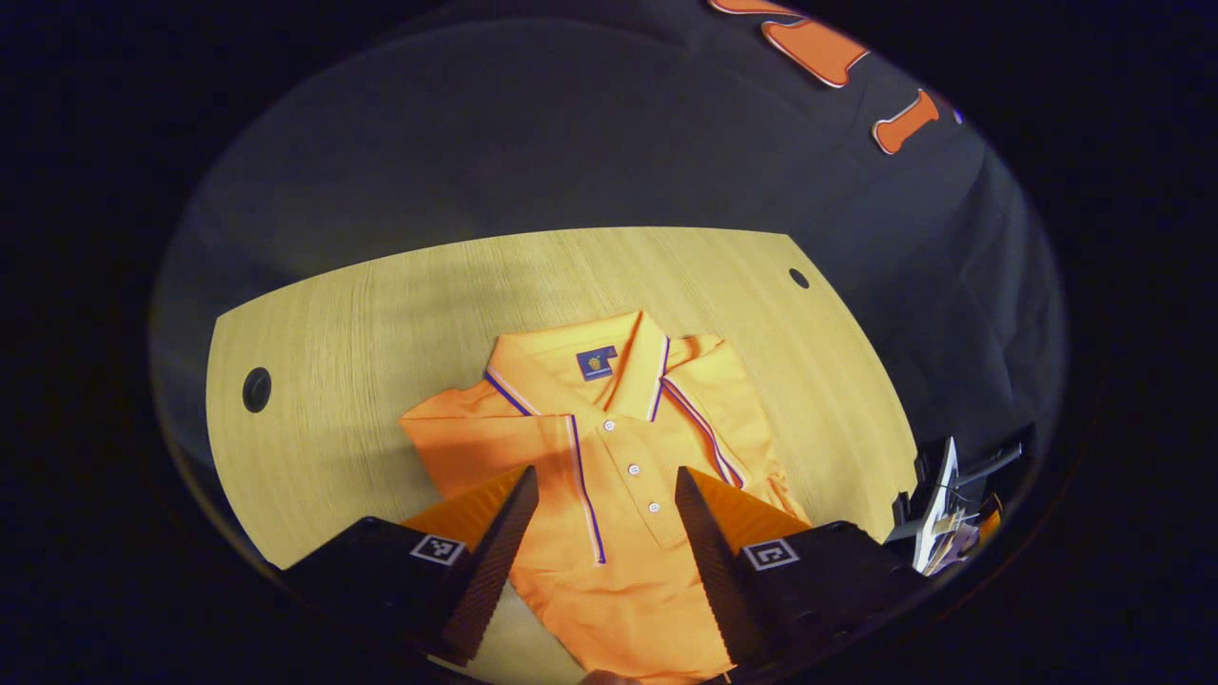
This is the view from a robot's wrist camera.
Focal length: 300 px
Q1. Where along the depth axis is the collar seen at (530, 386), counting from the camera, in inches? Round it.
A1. 10 in.

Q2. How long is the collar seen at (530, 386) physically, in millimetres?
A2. 176 mm.

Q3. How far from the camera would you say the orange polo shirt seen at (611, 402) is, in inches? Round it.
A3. 11 in.

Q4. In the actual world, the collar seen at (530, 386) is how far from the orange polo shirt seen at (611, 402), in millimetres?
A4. 76 mm.

